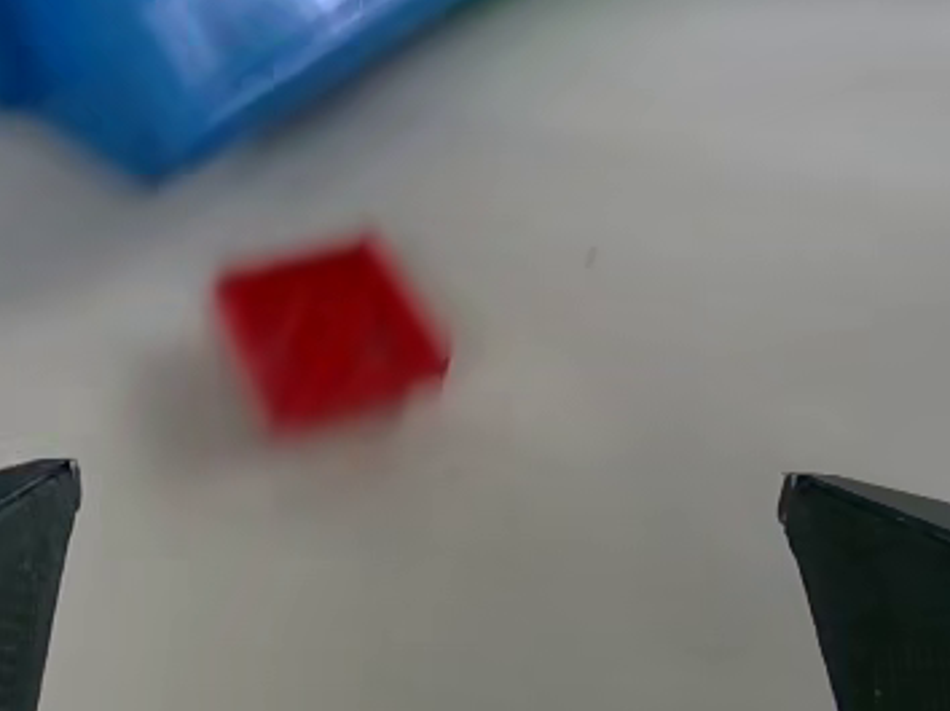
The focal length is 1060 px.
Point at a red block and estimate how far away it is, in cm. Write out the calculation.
Location: (334, 334)
Opposite edges: (234, 358), (427, 311)
Size in pixels = sqrt((427 - 234)^2 + (358 - 311)^2) = 199 px
Real size ≈ 3.3 cm
Depth = focal length * real size / size in pixels = 1060 * 3.3 / 199 = 17.6 cm
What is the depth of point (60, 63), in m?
0.20
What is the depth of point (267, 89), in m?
0.19
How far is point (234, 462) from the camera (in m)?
0.17
